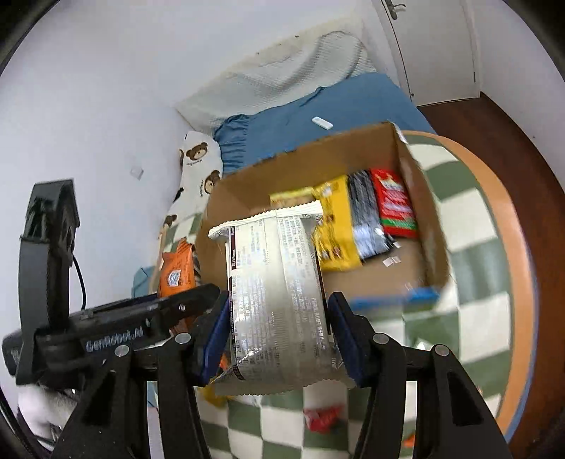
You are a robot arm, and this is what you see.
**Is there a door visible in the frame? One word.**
Yes

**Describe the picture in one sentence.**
A robot gripper holds a shiny packet above an open brown box with colorful packets in it, on a green and white checkered surface with more packets scattered around and a door in the background.

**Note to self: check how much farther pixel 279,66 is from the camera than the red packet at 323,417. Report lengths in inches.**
Roughly 35.5 inches.

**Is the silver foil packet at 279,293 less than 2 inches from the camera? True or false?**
False.

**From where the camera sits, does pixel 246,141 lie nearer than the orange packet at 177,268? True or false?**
False.

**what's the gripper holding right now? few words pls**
A shiny clear and silver packet

